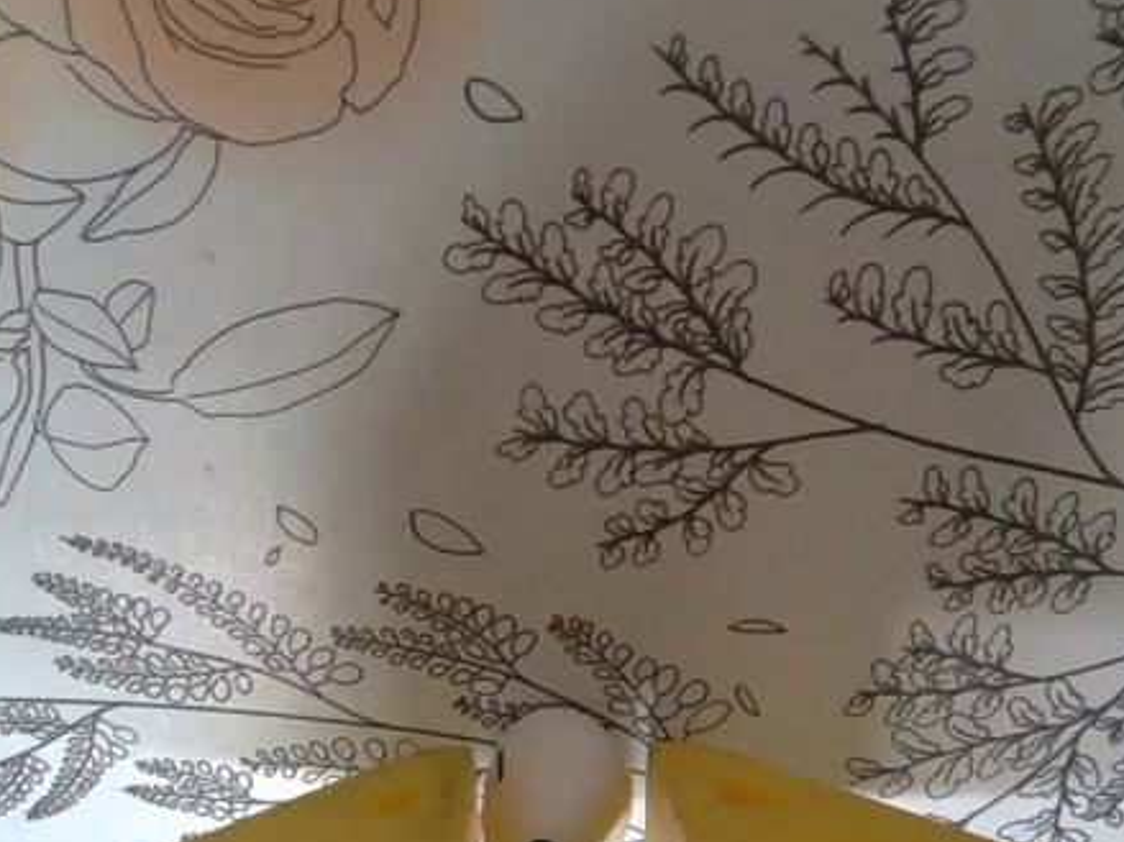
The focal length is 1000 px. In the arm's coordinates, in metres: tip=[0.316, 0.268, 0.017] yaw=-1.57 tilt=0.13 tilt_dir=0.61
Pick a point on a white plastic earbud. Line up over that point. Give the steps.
White plastic earbud: at (556, 781)
Spot straight below the gripper: (562, 789)
Offset right in the image: about 0.000 m
Offset up in the image: about 0.002 m
Image right, in the arm's axes = (cos(yaw), sin(yaw)) = (cos(-1.57), sin(-1.57)) = (0.001, -1.000)
Image up, in the arm's axes = (-sin(yaw), cos(yaw)) = (1.000, 0.001)
Move = offset right * image right + offset up * image up = 0.000 * (0.001, -1.000) + 0.002 * (1.000, 0.001) = (0.002, 0.000) m
Target = tip + move = (0.316, 0.268) + (0.002, 0.000) = (0.318, 0.268) m
Length of the move = sqrt(0.002^2 + 0.000^2) = 0.002 m
Lined up before moving (within 0.02 m)? 0.002 < 0.02, so yes
